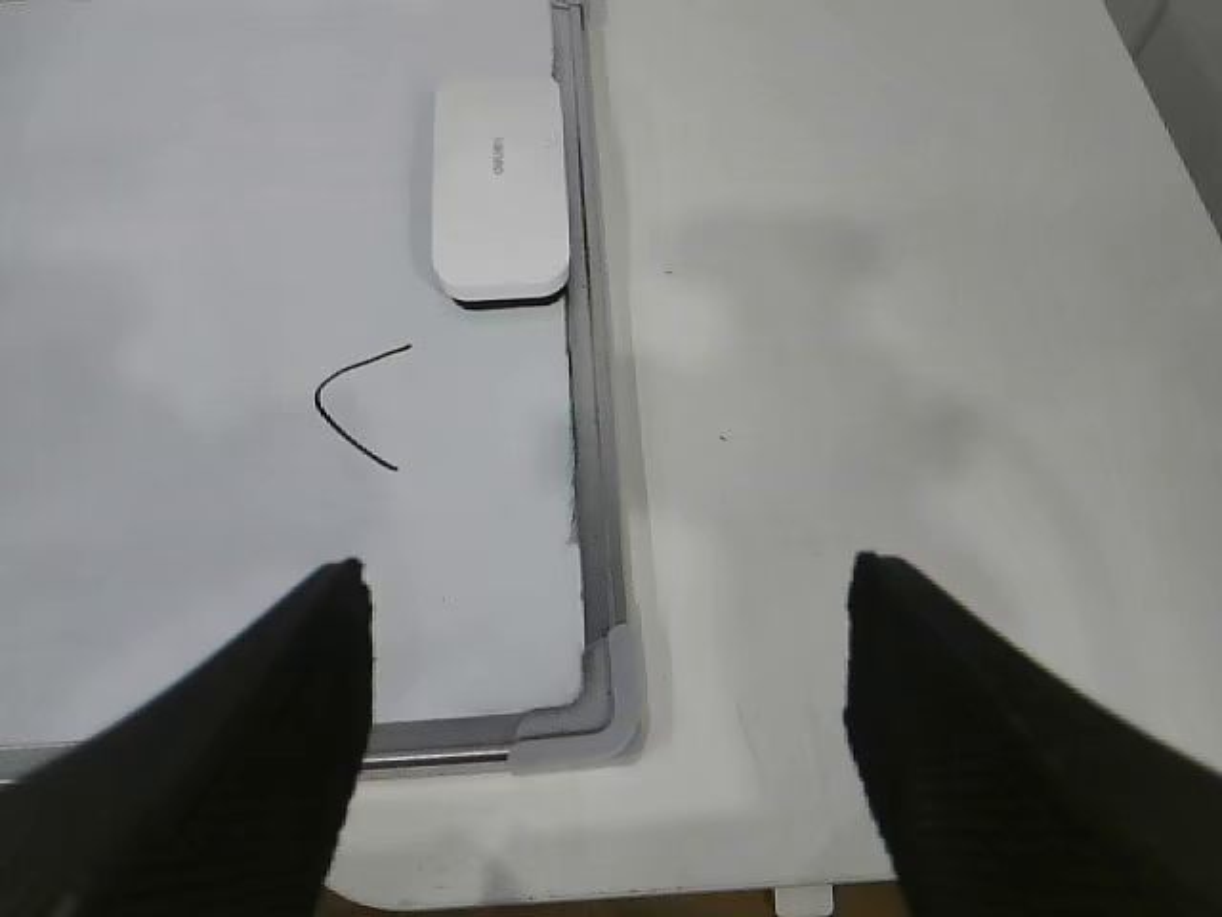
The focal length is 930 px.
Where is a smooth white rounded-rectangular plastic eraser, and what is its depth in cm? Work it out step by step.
Location: (499, 128)
Edge pixels: (434, 192), (566, 192)
Size in the image = 566 - 434 = 132 px
Physical size ~ 6.0 cm
Distance = focal length * physical size / size in the image = 930 * 6.0 / 132 = 42.3 cm
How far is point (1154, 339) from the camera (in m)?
0.437
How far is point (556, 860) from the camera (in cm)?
32.9
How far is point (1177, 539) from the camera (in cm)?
38.9
